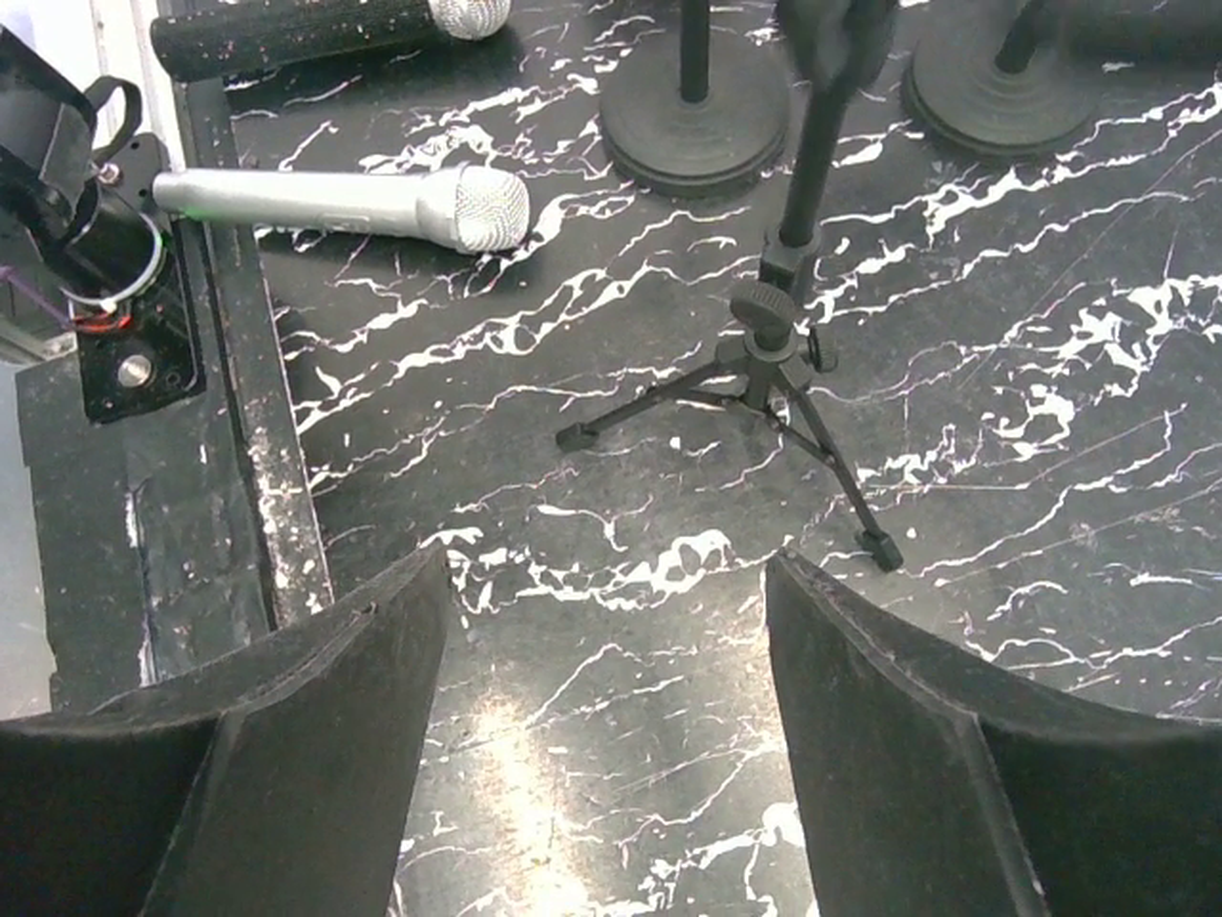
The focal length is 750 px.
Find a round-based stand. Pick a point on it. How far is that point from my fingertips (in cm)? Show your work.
Where the fingertips would meet: at (604, 566), depth ≈ 14.9 cm
Round-based stand: at (676, 148), depth ≈ 43.2 cm
Forward = object depth - fingertip depth = 43.2 - 14.9 = 28.3 cm
Right of the fingertips ≈ 3.9 cm
Down from the fingertips ≈ -20.4 cm
Straight-line distance = sqrt(forward^2 + right^2 + down^2) = sqrt(28.3^2 + 3.9^2 + (-20.4)^2) = 35.1 cm
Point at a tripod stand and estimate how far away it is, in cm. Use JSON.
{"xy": [791, 253], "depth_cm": 24.2}
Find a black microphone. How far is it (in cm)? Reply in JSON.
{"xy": [226, 39], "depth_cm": 47.4}
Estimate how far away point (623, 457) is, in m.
0.40
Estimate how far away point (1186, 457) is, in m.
0.37
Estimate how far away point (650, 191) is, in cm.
44.6
